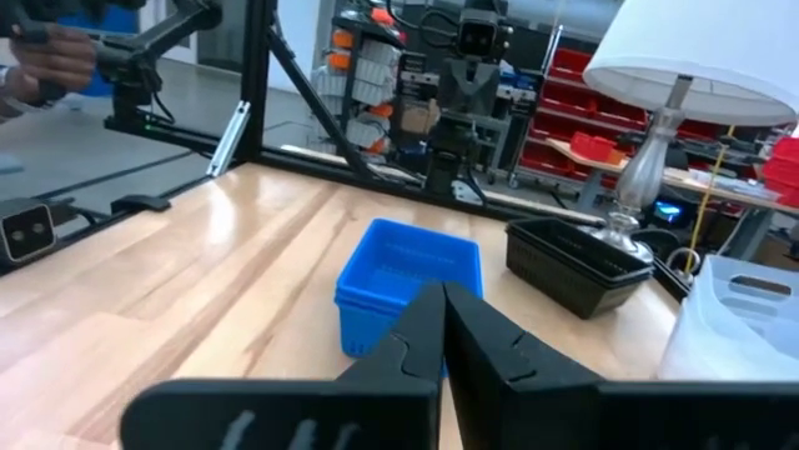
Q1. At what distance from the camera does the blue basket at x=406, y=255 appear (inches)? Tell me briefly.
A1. Maybe 17.1 inches.

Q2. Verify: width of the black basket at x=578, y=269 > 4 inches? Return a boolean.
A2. True

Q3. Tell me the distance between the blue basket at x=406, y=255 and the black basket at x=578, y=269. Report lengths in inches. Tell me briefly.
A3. 7.7 inches

